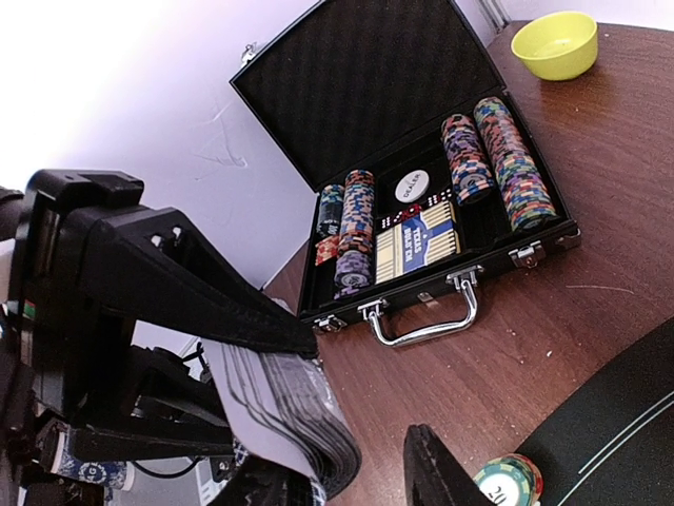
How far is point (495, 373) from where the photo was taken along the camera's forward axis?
0.242m

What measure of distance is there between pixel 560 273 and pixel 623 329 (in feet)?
0.232

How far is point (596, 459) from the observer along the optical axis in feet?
0.513

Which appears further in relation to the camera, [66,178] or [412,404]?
[412,404]

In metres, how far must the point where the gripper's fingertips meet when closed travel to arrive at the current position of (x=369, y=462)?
0.219

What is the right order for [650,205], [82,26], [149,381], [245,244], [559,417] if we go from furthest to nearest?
[245,244] → [82,26] → [650,205] → [559,417] → [149,381]

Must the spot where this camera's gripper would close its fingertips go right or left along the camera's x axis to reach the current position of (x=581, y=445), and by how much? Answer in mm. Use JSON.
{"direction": "right", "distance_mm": 151}

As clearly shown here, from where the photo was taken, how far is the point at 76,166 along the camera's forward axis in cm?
41.1

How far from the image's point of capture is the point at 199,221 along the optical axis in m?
0.527

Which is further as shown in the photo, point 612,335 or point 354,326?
point 354,326

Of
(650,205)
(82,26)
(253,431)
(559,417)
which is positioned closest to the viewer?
(253,431)

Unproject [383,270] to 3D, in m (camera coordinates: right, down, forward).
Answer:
(0.041, 0.020, 0.350)

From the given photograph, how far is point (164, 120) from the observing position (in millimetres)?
439

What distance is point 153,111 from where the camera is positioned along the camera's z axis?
426mm

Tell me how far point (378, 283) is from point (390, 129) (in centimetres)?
20.5

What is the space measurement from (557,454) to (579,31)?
0.447m

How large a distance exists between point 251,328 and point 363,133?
0.387 m

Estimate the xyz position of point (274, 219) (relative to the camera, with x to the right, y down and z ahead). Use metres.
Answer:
(-0.109, -0.049, 0.568)

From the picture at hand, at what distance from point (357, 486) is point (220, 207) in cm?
42.9

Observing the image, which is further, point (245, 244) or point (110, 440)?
point (245, 244)

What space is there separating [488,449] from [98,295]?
25.1 centimetres

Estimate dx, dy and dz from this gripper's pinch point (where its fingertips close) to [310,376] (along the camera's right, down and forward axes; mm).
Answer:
(-11, -16, 11)

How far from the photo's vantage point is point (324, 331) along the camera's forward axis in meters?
0.388

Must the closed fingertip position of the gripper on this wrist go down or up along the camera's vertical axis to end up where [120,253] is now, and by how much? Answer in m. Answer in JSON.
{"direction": "up", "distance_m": 0.054}

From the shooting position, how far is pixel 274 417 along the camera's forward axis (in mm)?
79

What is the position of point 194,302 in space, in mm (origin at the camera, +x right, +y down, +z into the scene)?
(-41, 14, 92)

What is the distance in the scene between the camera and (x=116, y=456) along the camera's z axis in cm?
9.6
